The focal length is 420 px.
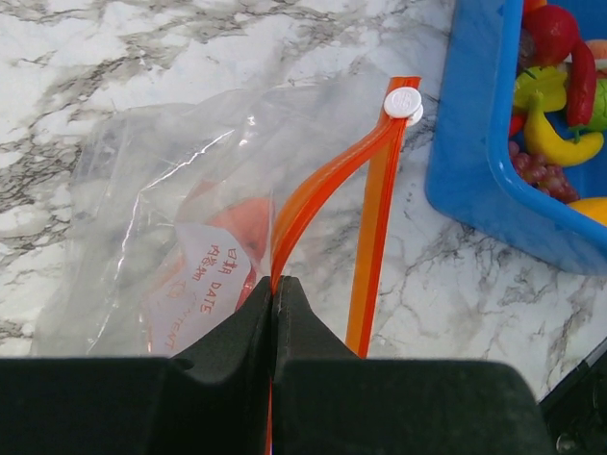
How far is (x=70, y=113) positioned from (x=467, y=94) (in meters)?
0.360

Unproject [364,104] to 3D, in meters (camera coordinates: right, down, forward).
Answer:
(0.064, -0.130, 0.444)

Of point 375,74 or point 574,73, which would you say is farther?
point 574,73

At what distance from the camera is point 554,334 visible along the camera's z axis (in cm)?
48.4

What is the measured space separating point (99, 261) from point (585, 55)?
59.5 centimetres

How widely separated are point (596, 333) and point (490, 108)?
1.135 ft

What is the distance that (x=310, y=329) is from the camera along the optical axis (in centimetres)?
9.5

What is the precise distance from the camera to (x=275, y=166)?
38.4cm

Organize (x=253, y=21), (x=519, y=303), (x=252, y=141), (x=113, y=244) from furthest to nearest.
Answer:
(x=519, y=303), (x=253, y=21), (x=252, y=141), (x=113, y=244)

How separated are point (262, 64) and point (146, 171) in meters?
0.157

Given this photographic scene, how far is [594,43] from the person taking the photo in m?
0.561

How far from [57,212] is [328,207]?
0.226 m

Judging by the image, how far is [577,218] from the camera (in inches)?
13.60

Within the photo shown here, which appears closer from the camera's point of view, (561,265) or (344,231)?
(344,231)

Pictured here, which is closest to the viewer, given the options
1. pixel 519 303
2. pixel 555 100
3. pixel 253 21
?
pixel 253 21

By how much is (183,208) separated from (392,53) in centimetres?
30.4

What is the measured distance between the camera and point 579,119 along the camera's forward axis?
50.7 cm

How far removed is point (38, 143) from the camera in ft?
1.007

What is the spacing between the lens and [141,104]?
0.346 meters

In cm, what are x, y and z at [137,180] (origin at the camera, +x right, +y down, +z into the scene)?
(-13.3, -3.8, 33.0)

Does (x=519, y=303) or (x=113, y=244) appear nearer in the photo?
(x=113, y=244)

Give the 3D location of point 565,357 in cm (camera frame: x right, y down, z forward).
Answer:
(30.4, 15.1, 48.3)

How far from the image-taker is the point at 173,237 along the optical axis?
1.091ft
